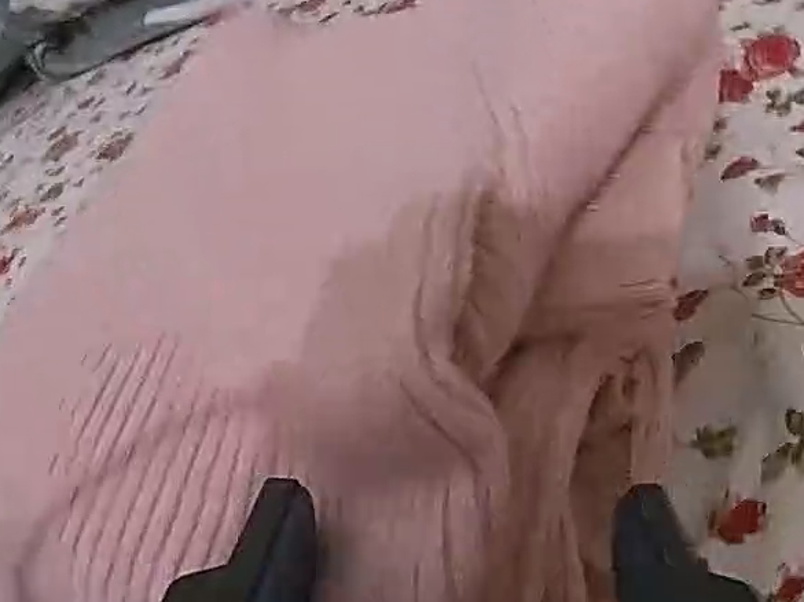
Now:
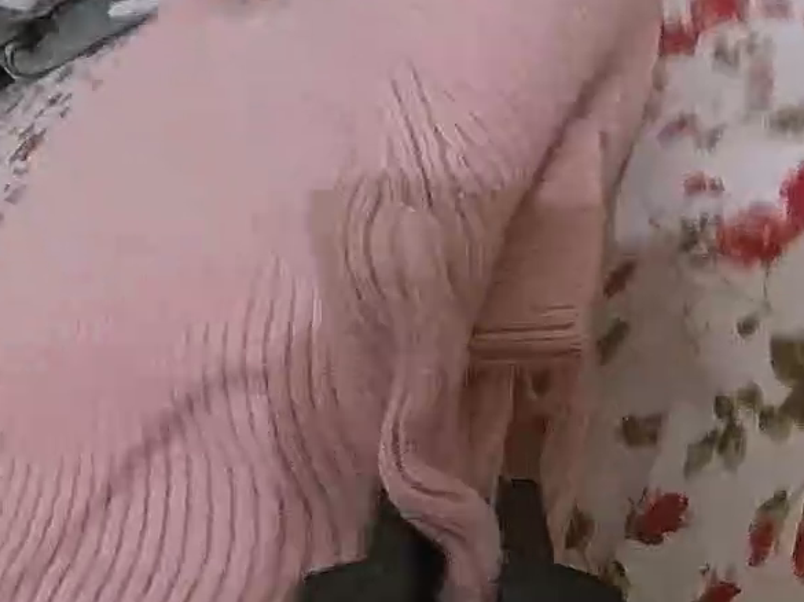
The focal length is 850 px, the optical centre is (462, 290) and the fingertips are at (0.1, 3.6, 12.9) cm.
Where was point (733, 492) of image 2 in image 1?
out of view
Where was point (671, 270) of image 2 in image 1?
[739, 300]
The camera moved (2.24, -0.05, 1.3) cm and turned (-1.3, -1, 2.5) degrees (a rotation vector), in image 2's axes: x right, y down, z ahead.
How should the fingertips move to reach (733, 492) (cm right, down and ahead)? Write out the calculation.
Same point in image 1: out of view, so can't triangulate
Estimated depth ≈ 12.9 cm
Right of the camera ≈ 4.4 cm
Down from the camera ≈ 3.3 cm
Offset = (right, down, depth) − fingertips = (4.4, 3.3, 12.9) − (0.1, 3.6, 12.9) = (4.3, -0.3, 0.0) cm
Between the fingers? maybe
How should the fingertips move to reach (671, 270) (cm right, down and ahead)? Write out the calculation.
Same point in image 1: (739, 300)
Lens distortion: too large to triangulate
Estimated depth ≈ 16.5 cm
Right of the camera = (x − centre x) × depth ÷ focal length = (671 − 462) × 16.5 ÷ 850 = 4.1 cm
Down from the camera = (y − centre y) × depth ÷ focal length = (270 − 290) × 16.5 ÷ 850 = -0.4 cm
Offset = (right, down, depth) − fingertips = (4.1, -0.4, 16.5) − (0.1, 3.6, 12.9) = (4.0, -4.0, 3.6) cm
Between the fingers? no
